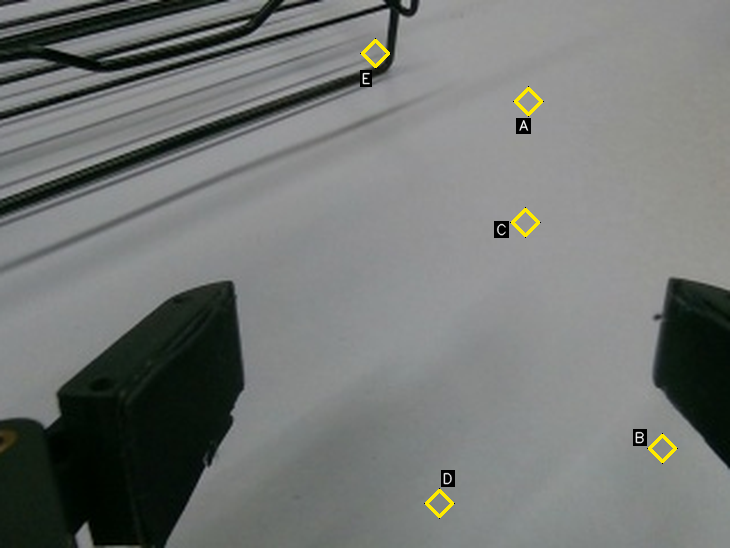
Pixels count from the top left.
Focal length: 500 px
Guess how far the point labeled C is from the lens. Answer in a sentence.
The camera is separated from the point labeled C by 17.8 centimetres.

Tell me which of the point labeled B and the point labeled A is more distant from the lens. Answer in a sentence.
Of the point labeled B and the point labeled A, the more remote from the camera is the point labeled A.

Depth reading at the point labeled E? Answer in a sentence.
By my estimate, the point labeled E is 24.5 centimetres from the camera.

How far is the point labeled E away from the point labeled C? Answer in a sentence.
The Euclidean distance from the point labeled E to the point labeled C measures 12.4 centimetres.

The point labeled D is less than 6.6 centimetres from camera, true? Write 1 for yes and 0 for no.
0

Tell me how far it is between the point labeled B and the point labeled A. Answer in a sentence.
The actual distance between the point labeled B and the point labeled A is close to 16.0 centimetres.

